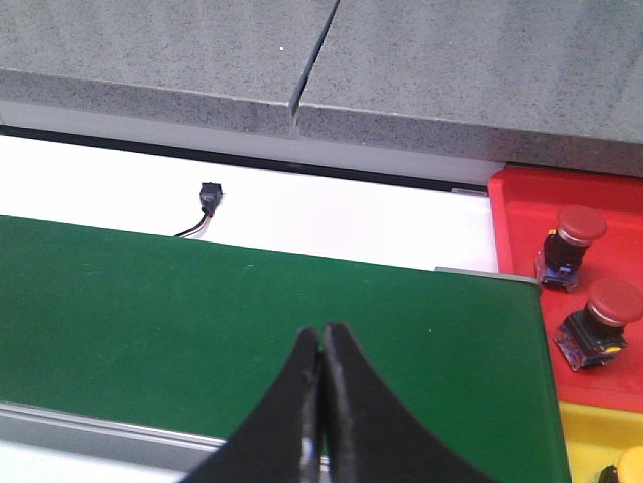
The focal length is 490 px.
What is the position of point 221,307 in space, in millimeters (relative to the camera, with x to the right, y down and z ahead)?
(-69, 55, 354)

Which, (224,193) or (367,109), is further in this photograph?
(224,193)

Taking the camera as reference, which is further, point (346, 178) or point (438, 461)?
point (346, 178)

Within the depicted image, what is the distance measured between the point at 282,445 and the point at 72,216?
1.678ft

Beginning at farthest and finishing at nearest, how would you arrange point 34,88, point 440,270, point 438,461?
point 34,88
point 440,270
point 438,461

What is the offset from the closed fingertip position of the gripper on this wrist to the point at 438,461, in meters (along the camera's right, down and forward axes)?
(0.012, -0.002, -0.053)

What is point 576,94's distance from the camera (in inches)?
20.06

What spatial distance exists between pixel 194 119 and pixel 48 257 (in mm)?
210

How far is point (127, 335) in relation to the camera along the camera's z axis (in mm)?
338

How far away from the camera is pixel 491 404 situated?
308 mm

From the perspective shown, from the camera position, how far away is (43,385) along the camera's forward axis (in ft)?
1.027

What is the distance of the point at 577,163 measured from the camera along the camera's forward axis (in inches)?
18.92

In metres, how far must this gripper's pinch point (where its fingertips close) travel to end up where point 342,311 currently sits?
0.238

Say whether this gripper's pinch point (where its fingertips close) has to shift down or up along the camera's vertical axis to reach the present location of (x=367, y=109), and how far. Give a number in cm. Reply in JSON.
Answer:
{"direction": "up", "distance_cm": 15.0}

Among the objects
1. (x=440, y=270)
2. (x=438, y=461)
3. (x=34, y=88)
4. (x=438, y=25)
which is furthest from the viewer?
(x=438, y=25)

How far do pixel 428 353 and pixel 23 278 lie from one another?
0.297 metres

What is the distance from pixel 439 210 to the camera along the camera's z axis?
1.722 feet

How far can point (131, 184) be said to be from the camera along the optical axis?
54.8 centimetres

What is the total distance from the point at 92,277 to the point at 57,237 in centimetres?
5.5

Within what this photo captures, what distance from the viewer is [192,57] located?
544mm

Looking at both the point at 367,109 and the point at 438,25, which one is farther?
the point at 438,25

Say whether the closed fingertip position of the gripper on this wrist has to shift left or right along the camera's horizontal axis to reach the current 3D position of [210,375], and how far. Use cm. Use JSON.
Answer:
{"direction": "left", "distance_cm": 7.2}

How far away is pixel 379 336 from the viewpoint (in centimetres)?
33.9

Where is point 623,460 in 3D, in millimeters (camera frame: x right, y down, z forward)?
(210, 158, 343)

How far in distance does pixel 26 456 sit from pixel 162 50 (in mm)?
413

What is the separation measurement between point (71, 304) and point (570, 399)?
358 mm

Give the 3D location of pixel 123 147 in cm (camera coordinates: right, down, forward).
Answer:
(-23.2, -9.8, 59.2)
